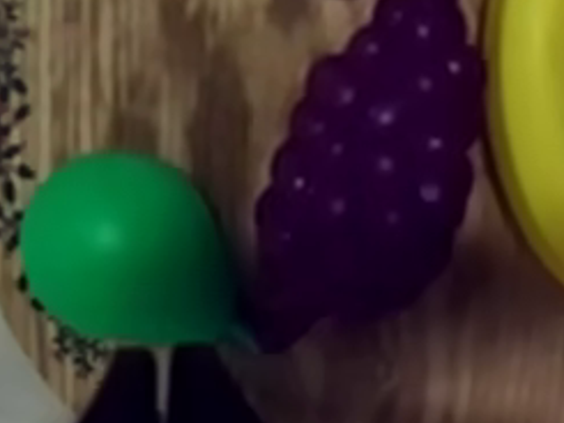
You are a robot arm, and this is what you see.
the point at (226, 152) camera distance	13.3 inches
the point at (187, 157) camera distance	13.4 inches
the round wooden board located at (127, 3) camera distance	13.3 inches
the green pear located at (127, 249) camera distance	11.4 inches
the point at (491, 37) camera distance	11.3 inches
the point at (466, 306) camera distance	12.8 inches
